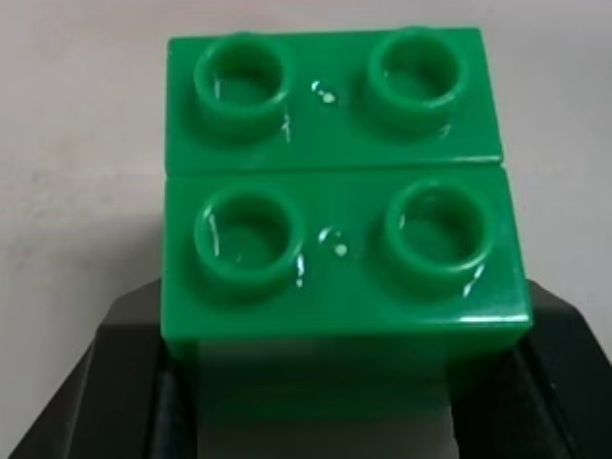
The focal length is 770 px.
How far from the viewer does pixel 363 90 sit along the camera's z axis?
0.08 metres

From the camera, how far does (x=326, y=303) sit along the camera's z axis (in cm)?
7.3

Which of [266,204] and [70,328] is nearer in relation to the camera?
[266,204]

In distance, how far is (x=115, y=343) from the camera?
0.08m

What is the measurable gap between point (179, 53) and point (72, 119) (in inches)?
1.38

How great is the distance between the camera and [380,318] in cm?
7.2

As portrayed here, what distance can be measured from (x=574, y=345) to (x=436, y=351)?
0.01 metres

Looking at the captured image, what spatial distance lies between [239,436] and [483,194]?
3.9 cm

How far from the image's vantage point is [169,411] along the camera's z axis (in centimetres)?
7.1

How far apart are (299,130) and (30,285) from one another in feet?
0.14

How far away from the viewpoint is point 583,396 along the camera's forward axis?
0.07m

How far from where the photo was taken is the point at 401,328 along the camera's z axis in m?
0.07

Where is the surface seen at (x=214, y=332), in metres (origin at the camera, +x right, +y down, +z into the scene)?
(-0.009, 0.010, 0.071)

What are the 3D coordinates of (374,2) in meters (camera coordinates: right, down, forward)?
(0.011, -0.038, 0.130)

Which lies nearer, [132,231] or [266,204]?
[266,204]

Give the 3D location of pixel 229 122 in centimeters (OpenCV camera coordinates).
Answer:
(-0.8, -1.1, 7.9)

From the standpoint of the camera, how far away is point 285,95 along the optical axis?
7.9cm

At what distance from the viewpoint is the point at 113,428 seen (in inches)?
2.57

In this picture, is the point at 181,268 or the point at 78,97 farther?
the point at 78,97

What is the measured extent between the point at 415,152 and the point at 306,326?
0.073 feet

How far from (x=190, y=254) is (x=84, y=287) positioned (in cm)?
3.1
